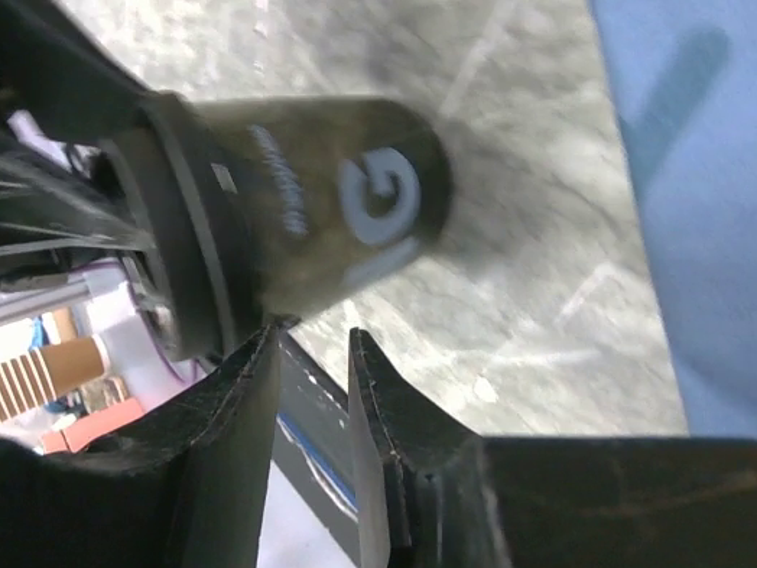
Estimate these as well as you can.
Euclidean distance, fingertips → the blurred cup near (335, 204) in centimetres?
around 4.2 cm
